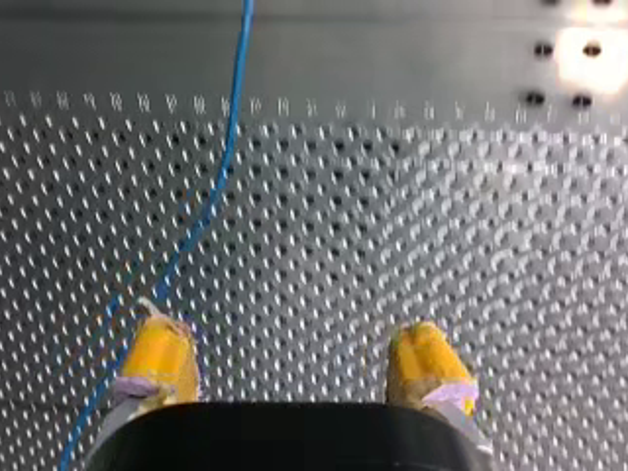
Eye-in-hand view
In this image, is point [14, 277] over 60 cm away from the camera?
no
